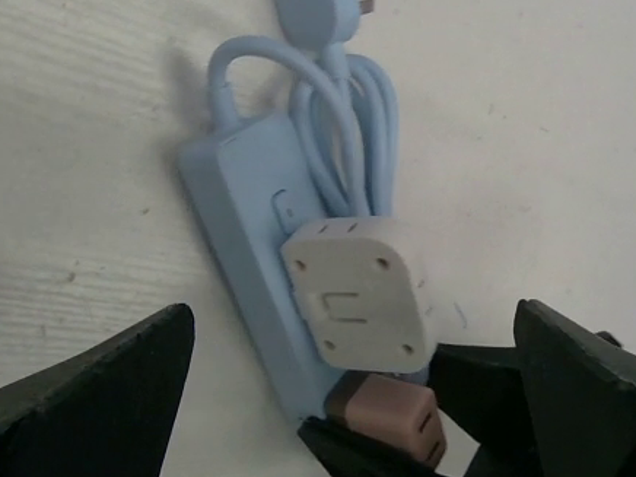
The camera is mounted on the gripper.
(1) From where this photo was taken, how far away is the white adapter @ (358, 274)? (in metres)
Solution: Close to 0.214m.
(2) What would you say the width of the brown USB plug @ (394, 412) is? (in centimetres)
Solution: I'd say 2.6cm.
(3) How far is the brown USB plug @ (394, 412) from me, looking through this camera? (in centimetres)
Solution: About 23.6cm.
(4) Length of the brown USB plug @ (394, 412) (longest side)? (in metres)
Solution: Roughly 0.052m at its longest.
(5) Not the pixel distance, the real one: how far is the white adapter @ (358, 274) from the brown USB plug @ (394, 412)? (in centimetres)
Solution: Close to 6.4cm.
